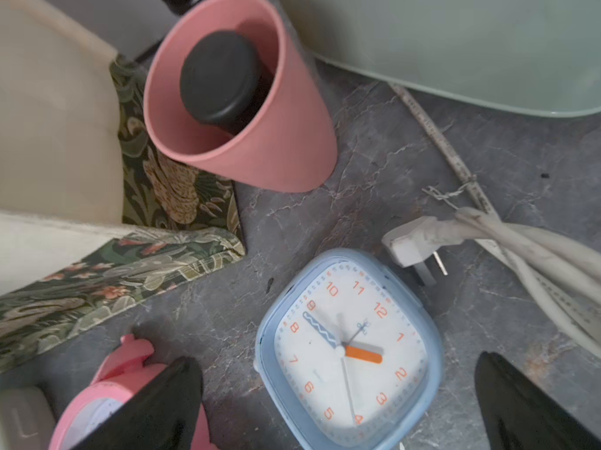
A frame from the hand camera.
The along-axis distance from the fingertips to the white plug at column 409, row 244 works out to 2.8 inches.
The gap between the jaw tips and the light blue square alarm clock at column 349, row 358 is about 3.1 inches.
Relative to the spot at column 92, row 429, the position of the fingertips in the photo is higher.
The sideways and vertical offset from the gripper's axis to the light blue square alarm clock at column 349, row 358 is 0.2 inches to the right and 2.4 inches down.
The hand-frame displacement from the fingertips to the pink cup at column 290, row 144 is 1.0 inches to the left, 1.8 inches up and 3.1 inches forward.
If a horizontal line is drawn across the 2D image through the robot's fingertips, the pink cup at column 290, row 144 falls above it.
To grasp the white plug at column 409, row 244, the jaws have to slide right.
